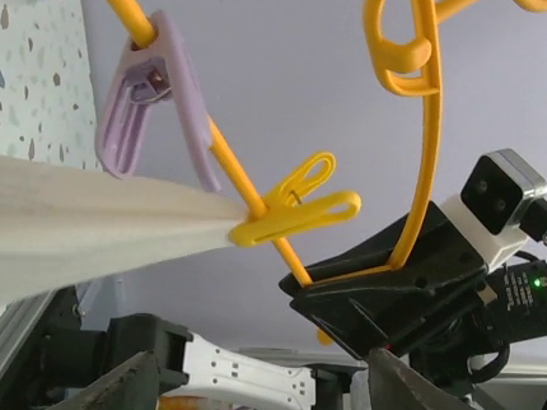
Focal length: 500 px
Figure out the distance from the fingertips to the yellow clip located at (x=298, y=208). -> 7.7 cm
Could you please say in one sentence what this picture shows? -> A piece of white cloth is pinned to an orange-yellow rod by a yellow clip, with black and white robot parts nearby.
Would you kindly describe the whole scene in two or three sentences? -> An orange-yellow hanger-like frame crosses the view, with a purple clip and a yellow clip on it, and the yellow one pinches a white cloth. On the right, a black gripper-like device touches the frame, and more black and white mechanical parts are visible along the bottom. Behind them is a plain pale grey surface, with a speckled white surface at the upper left.
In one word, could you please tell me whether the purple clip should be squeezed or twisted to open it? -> Squeezed
